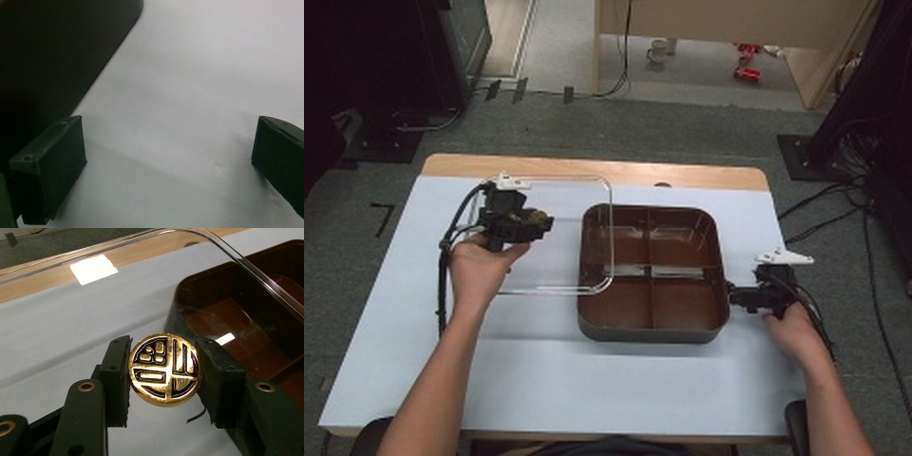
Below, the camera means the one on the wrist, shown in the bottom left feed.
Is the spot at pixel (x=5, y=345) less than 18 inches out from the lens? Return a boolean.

True

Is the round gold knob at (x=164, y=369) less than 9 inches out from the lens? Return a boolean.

True

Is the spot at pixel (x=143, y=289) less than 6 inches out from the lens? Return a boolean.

False

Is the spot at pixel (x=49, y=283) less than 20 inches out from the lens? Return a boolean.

True

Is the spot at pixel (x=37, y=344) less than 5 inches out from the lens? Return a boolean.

False

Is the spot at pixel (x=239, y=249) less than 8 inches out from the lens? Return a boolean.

False

